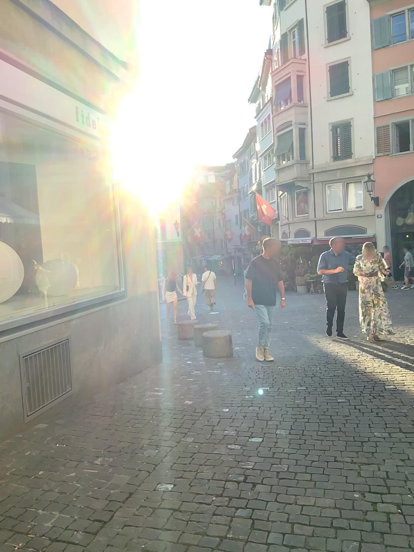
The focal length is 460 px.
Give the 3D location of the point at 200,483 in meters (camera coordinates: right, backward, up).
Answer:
(-0.04, -2.91, -1.35)

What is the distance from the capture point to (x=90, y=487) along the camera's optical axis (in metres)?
2.88

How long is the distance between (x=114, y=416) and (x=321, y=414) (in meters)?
1.89

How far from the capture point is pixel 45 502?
2.70 metres

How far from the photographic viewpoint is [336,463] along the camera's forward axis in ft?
10.2

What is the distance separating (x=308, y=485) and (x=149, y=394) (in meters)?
2.44

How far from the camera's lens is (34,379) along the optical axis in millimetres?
4078

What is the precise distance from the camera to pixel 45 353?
4250mm

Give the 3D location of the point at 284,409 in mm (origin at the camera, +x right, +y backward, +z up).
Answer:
(743, -4344, -1322)

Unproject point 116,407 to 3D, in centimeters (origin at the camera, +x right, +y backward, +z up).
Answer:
(-87, -446, -134)

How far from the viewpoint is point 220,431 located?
12.5 ft

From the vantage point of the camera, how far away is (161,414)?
4297 millimetres

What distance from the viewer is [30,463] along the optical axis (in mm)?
3205

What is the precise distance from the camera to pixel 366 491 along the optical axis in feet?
8.91

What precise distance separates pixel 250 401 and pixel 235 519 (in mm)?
2208
